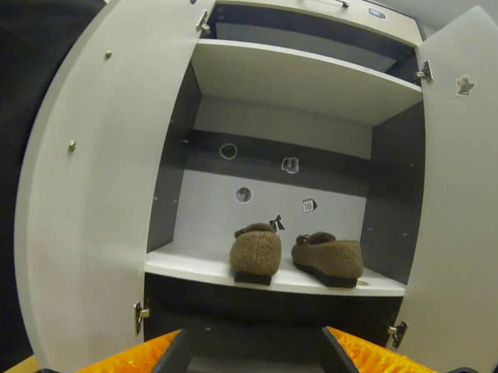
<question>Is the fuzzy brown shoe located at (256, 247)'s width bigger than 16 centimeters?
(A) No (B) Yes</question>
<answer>(A) No</answer>
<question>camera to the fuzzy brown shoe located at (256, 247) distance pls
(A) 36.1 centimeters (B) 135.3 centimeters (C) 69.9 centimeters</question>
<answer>(A) 36.1 centimeters</answer>
